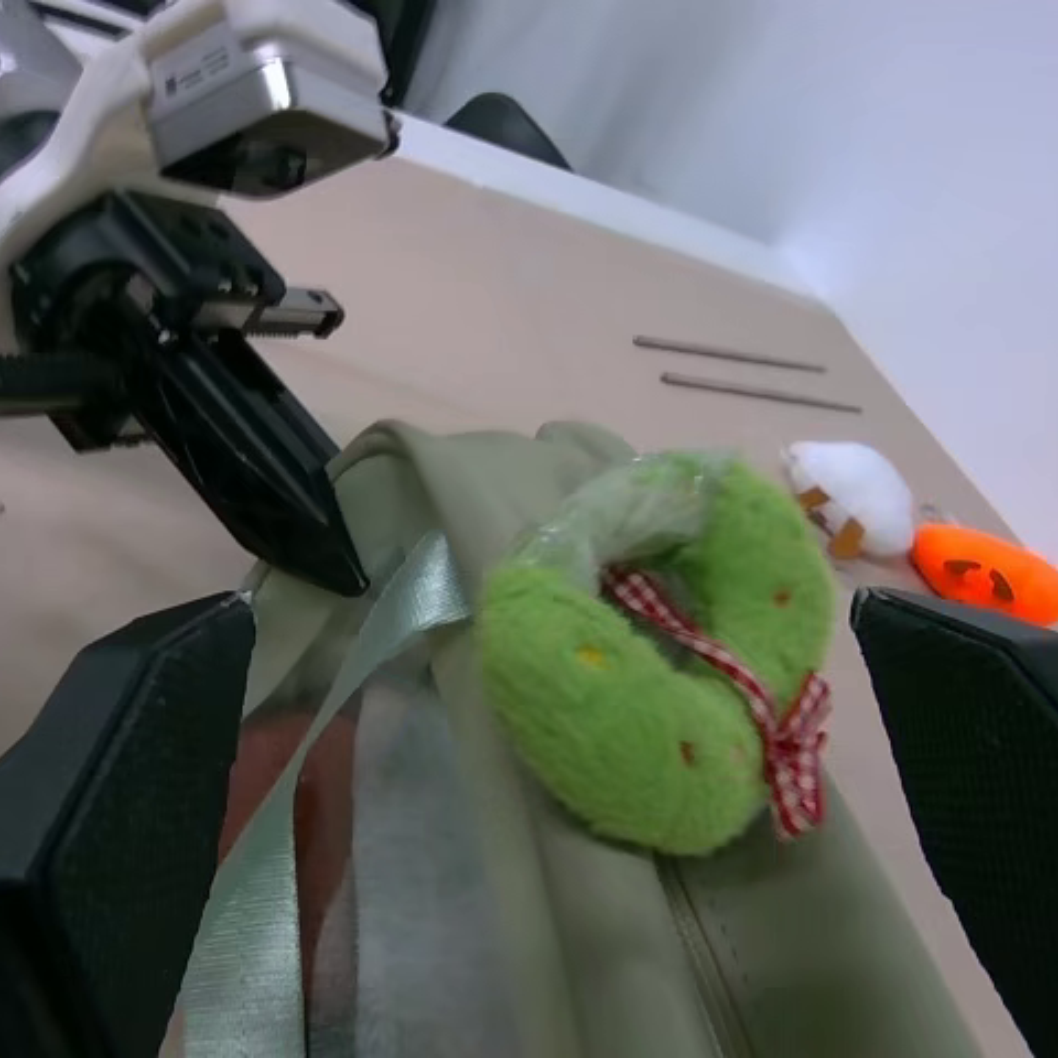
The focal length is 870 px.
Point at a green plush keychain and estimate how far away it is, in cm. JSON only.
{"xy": [655, 748], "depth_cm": 11.9}
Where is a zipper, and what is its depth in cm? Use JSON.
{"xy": [715, 997], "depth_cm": 11.7}
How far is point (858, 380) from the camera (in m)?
0.735
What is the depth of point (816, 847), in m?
0.128
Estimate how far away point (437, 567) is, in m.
0.157
